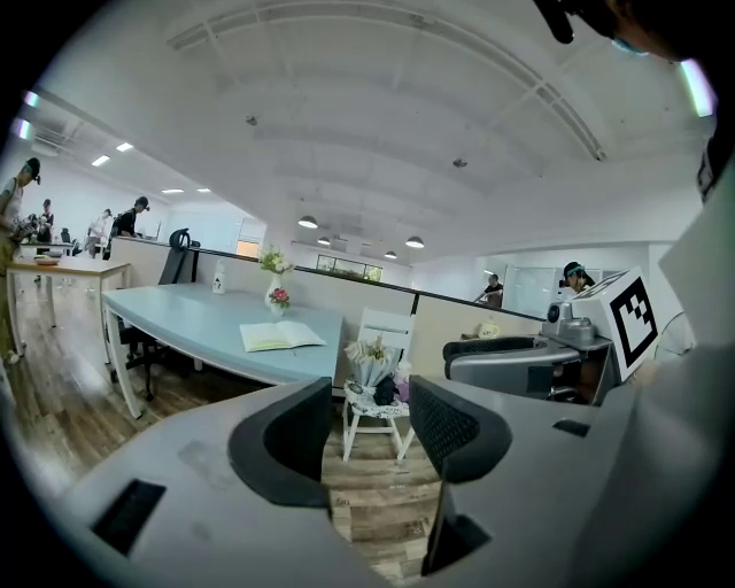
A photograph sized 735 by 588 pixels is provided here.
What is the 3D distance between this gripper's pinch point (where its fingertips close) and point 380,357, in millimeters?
917

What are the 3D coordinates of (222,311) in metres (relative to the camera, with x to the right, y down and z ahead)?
(-0.675, 0.084, 0.645)

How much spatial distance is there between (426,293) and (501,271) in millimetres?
4131

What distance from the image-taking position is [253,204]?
11.757ft

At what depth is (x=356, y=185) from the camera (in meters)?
4.17

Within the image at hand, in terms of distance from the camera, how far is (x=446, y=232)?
4.79 meters

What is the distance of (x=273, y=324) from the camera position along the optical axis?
66.5 centimetres

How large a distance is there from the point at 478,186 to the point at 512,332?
10.938 ft

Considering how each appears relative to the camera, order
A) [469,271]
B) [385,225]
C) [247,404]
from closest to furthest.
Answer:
[247,404] → [469,271] → [385,225]

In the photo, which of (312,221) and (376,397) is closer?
(376,397)

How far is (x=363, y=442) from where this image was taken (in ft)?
2.98

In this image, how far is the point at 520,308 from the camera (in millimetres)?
3689

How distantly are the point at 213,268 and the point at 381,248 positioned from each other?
522.9cm

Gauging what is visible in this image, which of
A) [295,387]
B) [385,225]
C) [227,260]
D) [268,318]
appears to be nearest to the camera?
[295,387]

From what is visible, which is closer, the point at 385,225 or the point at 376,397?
the point at 376,397

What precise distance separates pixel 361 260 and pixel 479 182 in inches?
161.84

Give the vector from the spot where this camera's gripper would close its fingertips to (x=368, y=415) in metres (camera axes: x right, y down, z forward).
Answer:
(-0.020, 0.502, 0.583)

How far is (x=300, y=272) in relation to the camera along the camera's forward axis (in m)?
1.17

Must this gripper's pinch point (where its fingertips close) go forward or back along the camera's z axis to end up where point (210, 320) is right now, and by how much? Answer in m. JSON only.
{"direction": "forward", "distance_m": 0.416}

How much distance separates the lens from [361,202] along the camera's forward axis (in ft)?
15.68

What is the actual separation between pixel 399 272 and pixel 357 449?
538.6 centimetres

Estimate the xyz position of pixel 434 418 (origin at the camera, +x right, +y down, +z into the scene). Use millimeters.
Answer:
(36, 71, 82)

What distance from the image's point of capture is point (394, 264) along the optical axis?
5848 millimetres

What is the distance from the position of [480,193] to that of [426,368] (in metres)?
4.11

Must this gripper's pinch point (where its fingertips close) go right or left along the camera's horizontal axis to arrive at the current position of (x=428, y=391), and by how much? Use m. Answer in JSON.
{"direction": "right", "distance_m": 0.026}

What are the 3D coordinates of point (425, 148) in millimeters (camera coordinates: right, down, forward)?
(1007, -2663, 2552)

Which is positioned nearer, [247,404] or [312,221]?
[247,404]
